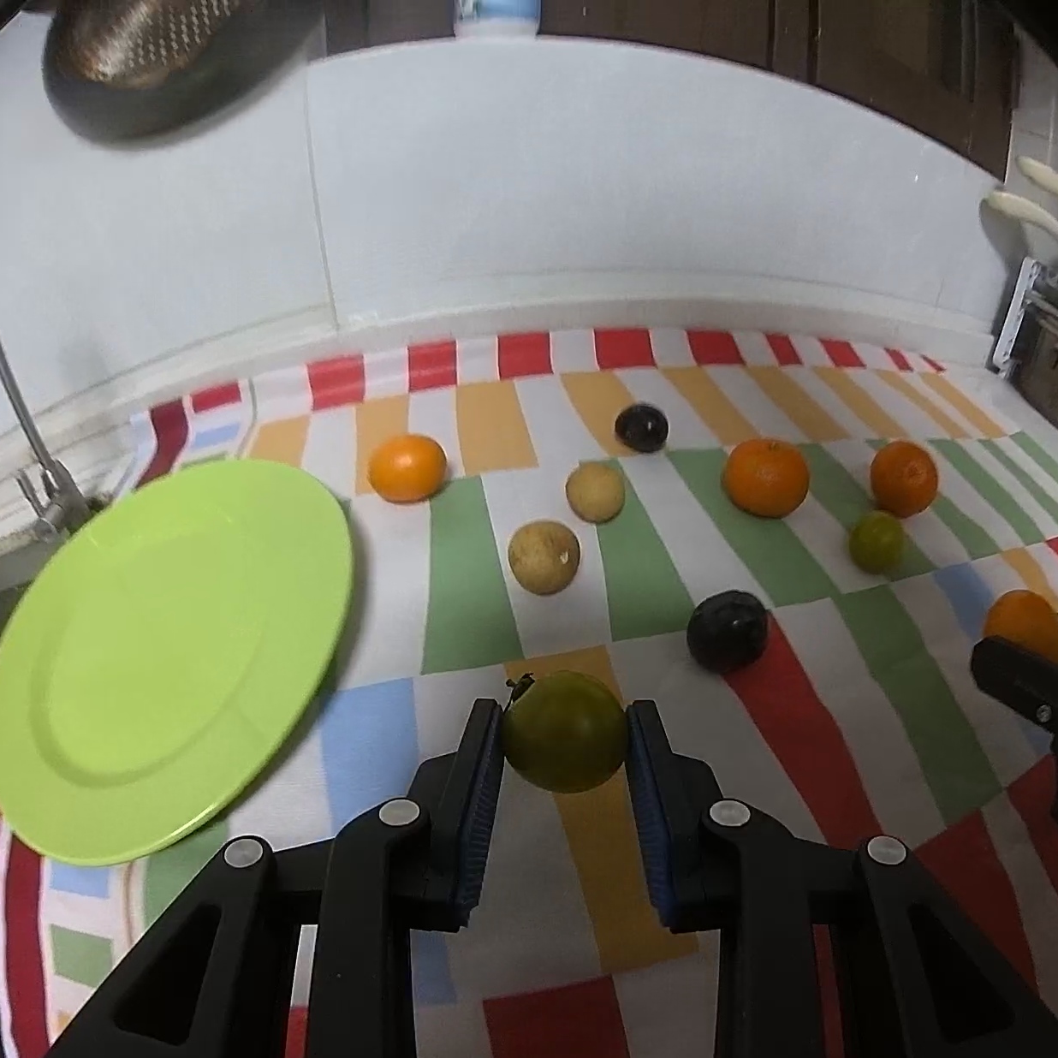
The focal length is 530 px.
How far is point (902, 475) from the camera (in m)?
0.23
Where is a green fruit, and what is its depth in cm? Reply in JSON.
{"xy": [564, 731], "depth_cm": 10.6}
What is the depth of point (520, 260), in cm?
32.4
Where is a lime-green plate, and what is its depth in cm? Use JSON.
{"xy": [168, 617], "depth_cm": 19.0}
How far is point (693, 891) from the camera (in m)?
0.06
